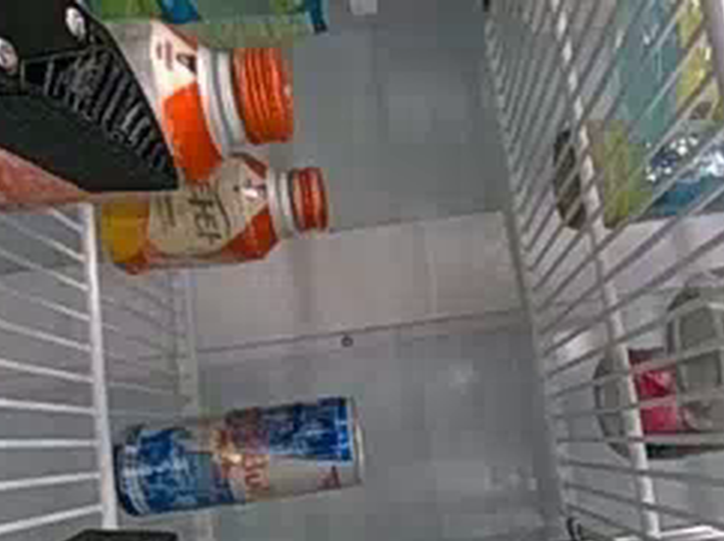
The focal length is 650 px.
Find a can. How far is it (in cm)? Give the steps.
Location: (279, 452)
Opposite edges: (118, 473), (361, 440)
Span in pixels = sqrt((361 - 118)^2 + (473 - 440)^2) = 245 px
Physical span ≈ 13.0 cm
Distance from the camera = focal length * physical span / span in pixels = 650 * 13.0 / 245 = 34.5 cm
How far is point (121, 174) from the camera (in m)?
0.170
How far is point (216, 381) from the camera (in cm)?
51.9
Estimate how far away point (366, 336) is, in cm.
52.3
